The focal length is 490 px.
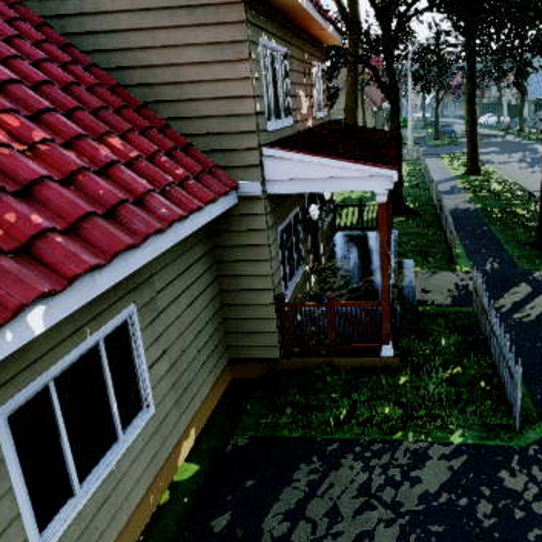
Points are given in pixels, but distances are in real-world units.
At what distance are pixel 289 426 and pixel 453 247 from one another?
831 cm

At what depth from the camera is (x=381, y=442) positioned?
6.67 metres

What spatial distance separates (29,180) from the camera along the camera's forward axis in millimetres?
4396

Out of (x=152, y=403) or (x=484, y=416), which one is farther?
(x=484, y=416)

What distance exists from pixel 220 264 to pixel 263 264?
71 cm

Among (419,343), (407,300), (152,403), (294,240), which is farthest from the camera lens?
(407,300)

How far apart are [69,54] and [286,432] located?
6.05m

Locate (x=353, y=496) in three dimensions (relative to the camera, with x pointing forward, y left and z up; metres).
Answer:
(5.88, -1.02, -2.64)

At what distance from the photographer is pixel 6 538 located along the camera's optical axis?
4.12m

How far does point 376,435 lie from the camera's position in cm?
683

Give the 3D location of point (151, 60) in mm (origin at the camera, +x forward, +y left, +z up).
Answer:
(7299, 1668, 3061)

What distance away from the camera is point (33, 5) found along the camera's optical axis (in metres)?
7.46

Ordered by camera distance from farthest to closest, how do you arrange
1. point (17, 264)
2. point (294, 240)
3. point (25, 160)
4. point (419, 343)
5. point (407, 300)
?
point (407, 300) > point (294, 240) > point (419, 343) > point (25, 160) > point (17, 264)

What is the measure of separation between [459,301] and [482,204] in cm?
1066

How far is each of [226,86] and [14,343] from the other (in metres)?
4.93

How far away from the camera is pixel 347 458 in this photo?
6.50 meters

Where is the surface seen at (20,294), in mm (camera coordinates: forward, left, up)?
(3454, 1545, -129)

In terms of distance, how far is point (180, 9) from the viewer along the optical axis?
22.8 ft

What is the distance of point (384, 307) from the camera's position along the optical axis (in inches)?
307

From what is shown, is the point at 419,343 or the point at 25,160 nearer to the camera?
the point at 25,160

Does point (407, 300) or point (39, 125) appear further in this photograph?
point (407, 300)

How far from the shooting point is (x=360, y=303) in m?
7.90

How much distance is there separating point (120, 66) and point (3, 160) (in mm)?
3689
